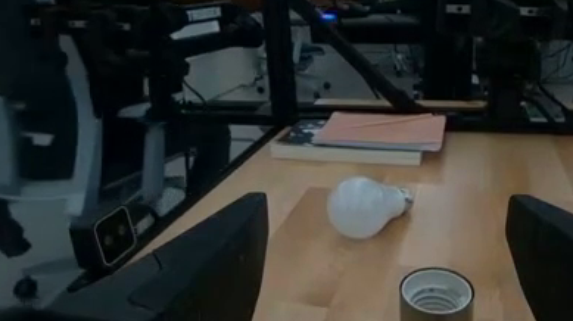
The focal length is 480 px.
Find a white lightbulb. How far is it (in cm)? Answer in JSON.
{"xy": [368, 202], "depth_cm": 45.2}
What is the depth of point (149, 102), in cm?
90.9
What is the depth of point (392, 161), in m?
0.643
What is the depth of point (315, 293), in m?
0.396
